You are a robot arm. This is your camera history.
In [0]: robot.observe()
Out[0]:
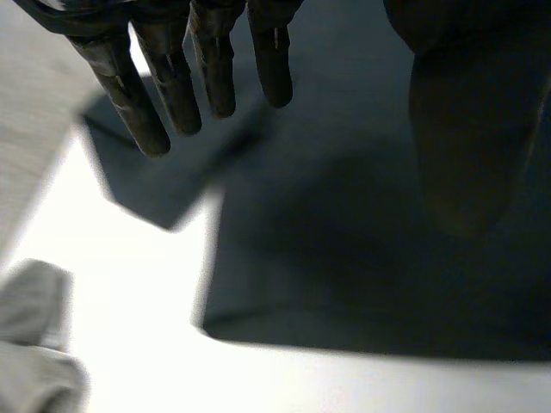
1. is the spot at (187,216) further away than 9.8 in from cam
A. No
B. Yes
B
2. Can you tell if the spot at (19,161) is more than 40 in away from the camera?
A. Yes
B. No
B
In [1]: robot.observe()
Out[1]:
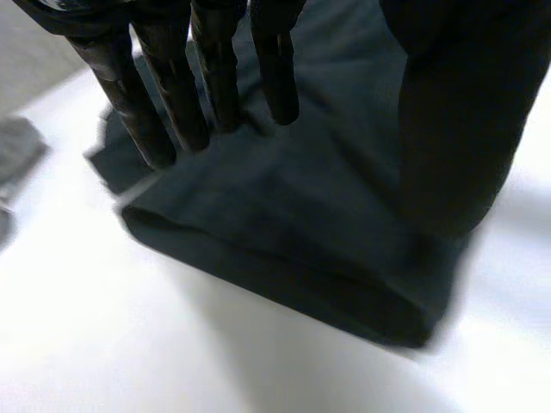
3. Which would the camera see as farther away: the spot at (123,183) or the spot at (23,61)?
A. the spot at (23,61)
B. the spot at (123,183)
A
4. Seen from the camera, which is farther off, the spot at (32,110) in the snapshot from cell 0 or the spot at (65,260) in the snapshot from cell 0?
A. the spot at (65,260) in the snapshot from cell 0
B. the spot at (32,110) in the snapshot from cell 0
B
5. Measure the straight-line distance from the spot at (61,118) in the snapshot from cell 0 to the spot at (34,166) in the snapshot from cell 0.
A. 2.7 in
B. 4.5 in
B
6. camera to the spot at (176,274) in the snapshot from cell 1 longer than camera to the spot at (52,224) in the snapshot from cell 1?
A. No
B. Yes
A
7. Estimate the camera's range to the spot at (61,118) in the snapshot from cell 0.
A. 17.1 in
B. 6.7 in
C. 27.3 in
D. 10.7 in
C
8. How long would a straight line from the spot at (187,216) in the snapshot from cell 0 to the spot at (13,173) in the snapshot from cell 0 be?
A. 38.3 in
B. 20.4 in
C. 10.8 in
B
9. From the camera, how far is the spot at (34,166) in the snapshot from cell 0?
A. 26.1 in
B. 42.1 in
A
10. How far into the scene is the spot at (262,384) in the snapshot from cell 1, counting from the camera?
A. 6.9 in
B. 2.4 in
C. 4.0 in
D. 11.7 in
A
